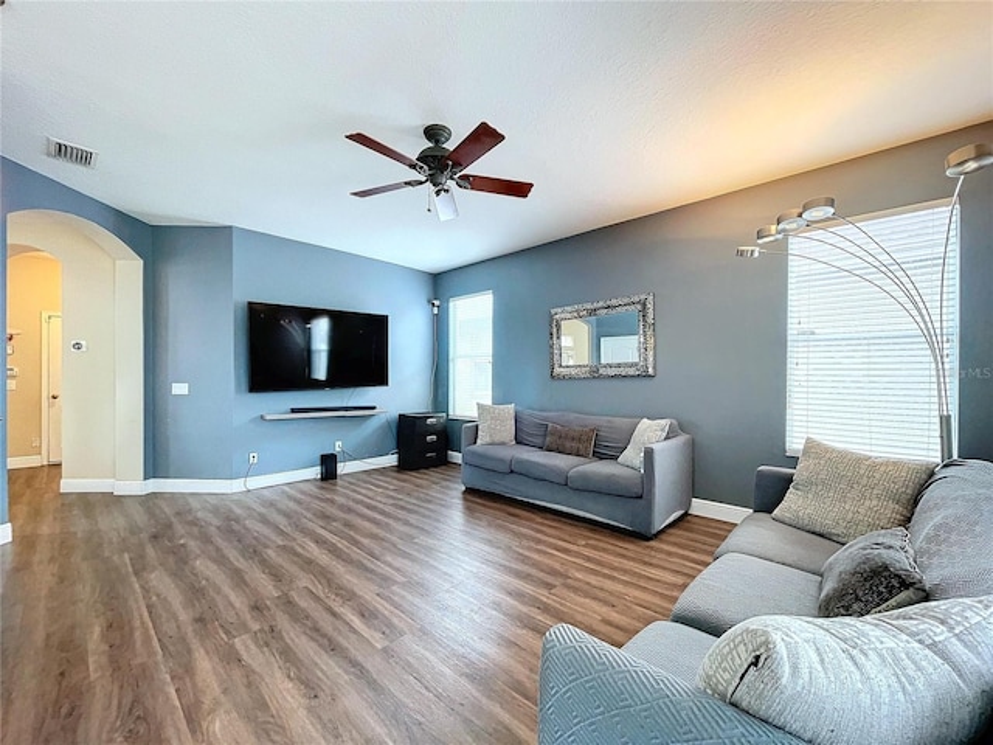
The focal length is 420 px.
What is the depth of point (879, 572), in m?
1.19
